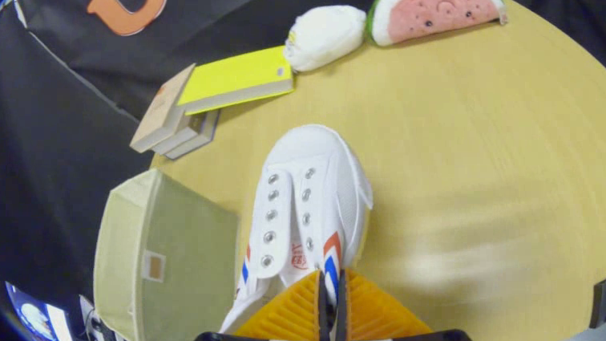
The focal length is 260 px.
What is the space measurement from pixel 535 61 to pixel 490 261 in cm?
39.7

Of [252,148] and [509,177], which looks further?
[252,148]

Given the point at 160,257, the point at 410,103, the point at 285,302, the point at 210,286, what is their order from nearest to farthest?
the point at 285,302
the point at 160,257
the point at 210,286
the point at 410,103

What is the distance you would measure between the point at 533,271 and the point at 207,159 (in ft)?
2.09

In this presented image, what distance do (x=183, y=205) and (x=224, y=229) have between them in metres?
0.09

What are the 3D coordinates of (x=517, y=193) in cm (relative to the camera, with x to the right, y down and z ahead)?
(24.0, 3.3, 21.7)

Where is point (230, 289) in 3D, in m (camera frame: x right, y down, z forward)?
(-0.113, 0.201, 0.336)

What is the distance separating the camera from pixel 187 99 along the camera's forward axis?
53.7cm

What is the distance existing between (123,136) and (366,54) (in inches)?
40.79

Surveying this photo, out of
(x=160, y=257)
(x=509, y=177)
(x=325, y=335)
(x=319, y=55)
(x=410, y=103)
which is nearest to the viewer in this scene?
(x=325, y=335)

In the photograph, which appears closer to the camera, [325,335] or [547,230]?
[325,335]

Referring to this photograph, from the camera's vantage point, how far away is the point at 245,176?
1.537 ft

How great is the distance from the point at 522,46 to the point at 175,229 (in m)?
0.68

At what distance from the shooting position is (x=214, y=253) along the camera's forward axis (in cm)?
34.3

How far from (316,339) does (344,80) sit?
49.2 cm

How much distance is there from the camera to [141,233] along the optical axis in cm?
25.6

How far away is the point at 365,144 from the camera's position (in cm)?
37.0

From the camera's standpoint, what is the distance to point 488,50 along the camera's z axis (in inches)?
13.11

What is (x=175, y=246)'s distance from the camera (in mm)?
289

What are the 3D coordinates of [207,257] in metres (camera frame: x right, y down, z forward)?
(-0.138, 0.139, 0.328)

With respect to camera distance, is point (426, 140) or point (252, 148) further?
point (252, 148)

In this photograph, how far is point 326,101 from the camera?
0.47m

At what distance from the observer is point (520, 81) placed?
272 mm
